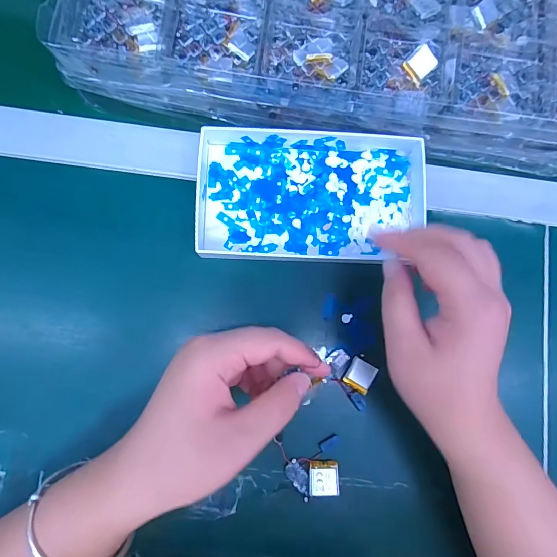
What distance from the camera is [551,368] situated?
30.2 centimetres

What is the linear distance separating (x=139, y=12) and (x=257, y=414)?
0.291 metres

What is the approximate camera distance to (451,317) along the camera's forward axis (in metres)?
0.199

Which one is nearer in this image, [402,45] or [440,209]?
[402,45]

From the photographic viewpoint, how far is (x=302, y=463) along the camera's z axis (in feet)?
0.915

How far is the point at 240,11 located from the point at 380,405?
1.044ft

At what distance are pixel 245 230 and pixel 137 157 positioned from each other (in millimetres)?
334

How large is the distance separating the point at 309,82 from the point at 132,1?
14.2cm

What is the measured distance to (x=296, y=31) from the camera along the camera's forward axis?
28.0cm

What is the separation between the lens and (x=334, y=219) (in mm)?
303

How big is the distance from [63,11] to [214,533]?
394 mm

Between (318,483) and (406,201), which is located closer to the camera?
(318,483)

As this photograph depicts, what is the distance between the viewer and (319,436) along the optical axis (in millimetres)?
283

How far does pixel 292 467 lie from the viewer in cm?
27.8

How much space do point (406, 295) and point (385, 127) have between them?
0.157 meters

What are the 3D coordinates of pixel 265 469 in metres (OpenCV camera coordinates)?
(-0.010, 0.143, 0.277)

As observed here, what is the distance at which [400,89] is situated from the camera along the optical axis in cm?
28.0

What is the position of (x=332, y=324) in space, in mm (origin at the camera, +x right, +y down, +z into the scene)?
(44, 37, 300)

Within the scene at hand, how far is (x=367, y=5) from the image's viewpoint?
288 millimetres

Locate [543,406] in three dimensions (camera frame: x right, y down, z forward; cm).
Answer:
(21.5, 10.4, 30.1)

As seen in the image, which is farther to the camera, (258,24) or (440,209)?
(440,209)
